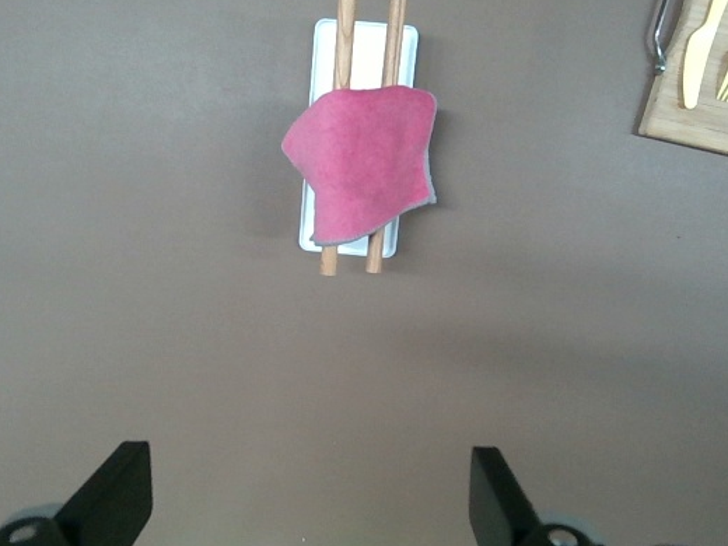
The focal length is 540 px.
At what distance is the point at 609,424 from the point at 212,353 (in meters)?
0.475

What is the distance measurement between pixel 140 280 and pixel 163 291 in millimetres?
28

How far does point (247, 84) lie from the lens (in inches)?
22.30

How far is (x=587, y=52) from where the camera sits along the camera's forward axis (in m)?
0.564

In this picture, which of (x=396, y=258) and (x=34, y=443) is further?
(x=34, y=443)

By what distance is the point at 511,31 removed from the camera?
0.559 m

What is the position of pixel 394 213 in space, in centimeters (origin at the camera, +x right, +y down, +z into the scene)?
(2.7, -5.5, 50.0)

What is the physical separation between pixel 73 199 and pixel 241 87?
0.225 m

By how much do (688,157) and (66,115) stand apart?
26.36 inches

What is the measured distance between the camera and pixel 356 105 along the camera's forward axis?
17.47 inches

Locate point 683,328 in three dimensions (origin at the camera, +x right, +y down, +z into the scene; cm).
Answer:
(36.3, 6.3, 62.6)

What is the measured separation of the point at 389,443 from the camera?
2.135 feet

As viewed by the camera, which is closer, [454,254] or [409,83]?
[409,83]

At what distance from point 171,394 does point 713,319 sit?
2.068 feet

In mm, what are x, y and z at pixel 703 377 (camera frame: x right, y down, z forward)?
(393, 121, 637)

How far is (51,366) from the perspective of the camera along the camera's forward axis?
0.626 metres

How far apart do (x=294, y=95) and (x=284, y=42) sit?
0.178 ft

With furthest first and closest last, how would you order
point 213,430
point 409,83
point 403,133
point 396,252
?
point 213,430, point 396,252, point 409,83, point 403,133

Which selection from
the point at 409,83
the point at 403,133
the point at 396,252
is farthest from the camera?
the point at 396,252

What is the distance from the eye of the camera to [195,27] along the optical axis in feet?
1.817

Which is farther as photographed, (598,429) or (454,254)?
(598,429)

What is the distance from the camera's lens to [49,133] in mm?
573

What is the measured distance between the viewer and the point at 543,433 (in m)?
0.650
